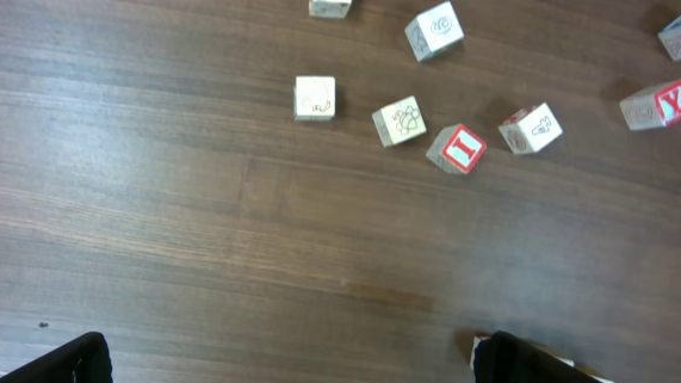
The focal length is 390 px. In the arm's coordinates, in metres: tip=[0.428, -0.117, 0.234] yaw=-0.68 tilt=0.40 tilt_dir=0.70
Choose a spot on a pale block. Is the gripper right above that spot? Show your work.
Pale block: pixel (398, 119)
Going straight down, the gripper lands at: (277, 236)
Gap right in the image ~ 0.096 m
Gap up in the image ~ 0.097 m
Image right, in the arm's axes = (cos(yaw), sin(yaw)) = (cos(-0.68), sin(-0.68)) = (0.778, -0.629)
Image up, in the arm's axes = (-sin(yaw), cos(yaw)) = (0.629, 0.778)
Move = gap right * image right + gap up * image up = 0.096 * (0.778, -0.629) + 0.097 * (0.629, 0.778) = (0.136, 0.015) m
Target = tip + move = (0.428, -0.117) + (0.136, 0.015) = (0.564, -0.102) m
Distance to move = sqrt(0.136**2 + 0.015**2) = 0.137 m
Lined up (within 0.02 m)? 0.137 >= 0.02, so no
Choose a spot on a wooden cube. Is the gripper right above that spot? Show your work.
Wooden cube: pixel (457, 149)
Going straight down, the gripper lands at: (277, 236)
Gap right in the image ~ 0.146 m
Gap up in the image ~ 0.074 m
Image right, in the arm's axes = (cos(yaw), sin(yaw)) = (cos(-0.68), sin(-0.68)) = (0.778, -0.629)
Image up, in the arm's axes = (-sin(yaw), cos(yaw)) = (0.629, 0.778)
Move = gap right * image right + gap up * image up = 0.146 * (0.778, -0.629) + 0.074 * (0.629, 0.778) = (0.160, -0.034) m
Target = tip + move = (0.428, -0.117) + (0.160, -0.034) = (0.588, -0.151) m
Distance to move = sqrt(0.160**2 + (-0.034)**2) = 0.164 m
Lined up (within 0.02 m)? 0.164 >= 0.02, so no
